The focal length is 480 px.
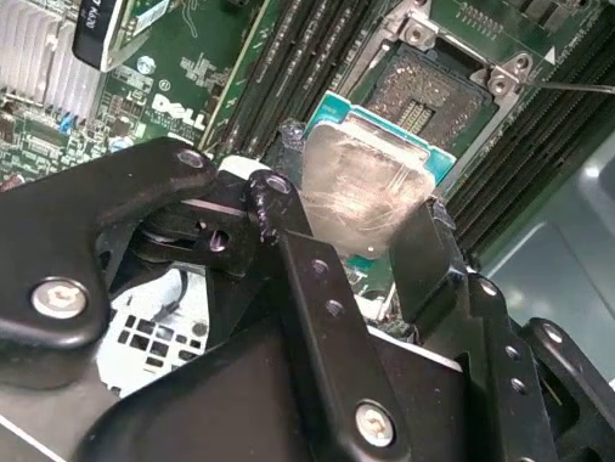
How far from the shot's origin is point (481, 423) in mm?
76

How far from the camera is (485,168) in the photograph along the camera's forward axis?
0.796 feet

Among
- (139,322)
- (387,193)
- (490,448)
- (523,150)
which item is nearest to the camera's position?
(490,448)

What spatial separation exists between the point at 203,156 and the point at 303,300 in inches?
1.84

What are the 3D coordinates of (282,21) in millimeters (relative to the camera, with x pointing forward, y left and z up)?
(202, 11, 89)

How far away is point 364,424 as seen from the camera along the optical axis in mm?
61

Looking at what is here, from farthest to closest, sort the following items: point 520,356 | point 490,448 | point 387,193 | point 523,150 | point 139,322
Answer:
1. point 139,322
2. point 523,150
3. point 387,193
4. point 520,356
5. point 490,448

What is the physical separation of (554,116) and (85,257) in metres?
0.224

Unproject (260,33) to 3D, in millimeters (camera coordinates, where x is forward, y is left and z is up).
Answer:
(186, 18, 77)

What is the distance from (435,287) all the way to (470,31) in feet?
0.440

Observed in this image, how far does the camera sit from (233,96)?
0.676 feet

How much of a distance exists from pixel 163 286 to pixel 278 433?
27.0 centimetres

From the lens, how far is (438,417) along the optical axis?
78mm

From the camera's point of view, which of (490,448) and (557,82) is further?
(557,82)

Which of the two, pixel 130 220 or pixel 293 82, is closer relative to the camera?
pixel 130 220

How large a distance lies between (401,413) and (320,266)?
0.101 feet

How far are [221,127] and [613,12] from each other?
0.577ft

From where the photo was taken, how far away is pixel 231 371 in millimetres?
68

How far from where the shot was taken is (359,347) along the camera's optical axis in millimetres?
74

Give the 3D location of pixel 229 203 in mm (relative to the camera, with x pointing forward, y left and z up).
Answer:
(107, 17, 6)

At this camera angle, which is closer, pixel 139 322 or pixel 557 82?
pixel 557 82

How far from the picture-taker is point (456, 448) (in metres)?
0.074

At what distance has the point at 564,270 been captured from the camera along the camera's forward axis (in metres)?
0.229
